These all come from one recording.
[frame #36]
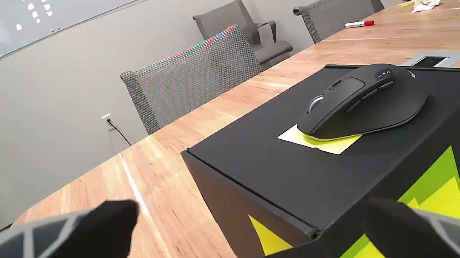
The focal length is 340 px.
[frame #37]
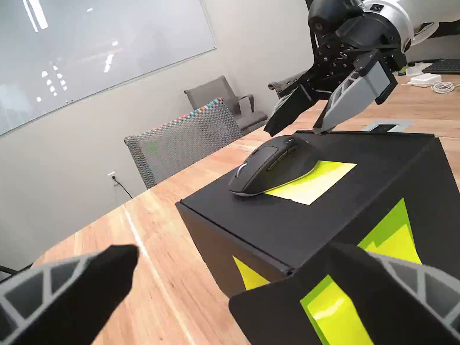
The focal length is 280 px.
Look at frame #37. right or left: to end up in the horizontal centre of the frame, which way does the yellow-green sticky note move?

left

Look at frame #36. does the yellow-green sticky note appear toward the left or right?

right

